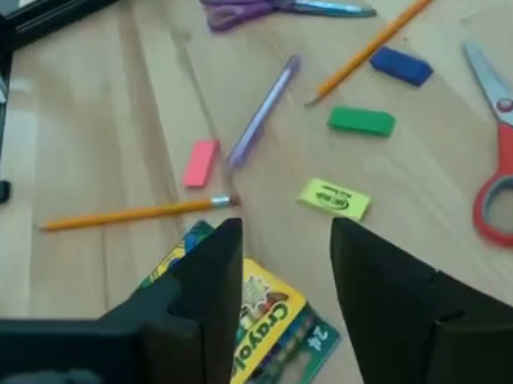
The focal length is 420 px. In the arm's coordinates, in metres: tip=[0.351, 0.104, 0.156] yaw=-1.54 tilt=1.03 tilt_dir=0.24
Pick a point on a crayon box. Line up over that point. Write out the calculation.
Crayon box: at (263, 320)
Going straight down, the gripper lands at: (361, 360)
Error right in the image ≈ -0.048 m
Error up in the image ≈ 0.020 m
Image right, in the arm's axes = (cos(yaw), sin(yaw)) = (cos(-1.54), sin(-1.54)) = (0.031, -1.000)
Image up, in the arm's axes = (-sin(yaw), cos(yaw)) = (1.000, 0.031)
Move = error right × image right + error up × image up = -0.048 × (0.031, -1.000) + 0.020 × (1.000, 0.031) = (0.019, 0.049) m
New position = tip + move = (0.351, 0.104) + (0.019, 0.049) = (0.370, 0.153) m
Distance to move = √(0.019² + 0.049²) = 0.053 m
Lined up before moving (within 0.02 m)? 0.053 ≥ 0.02, so no
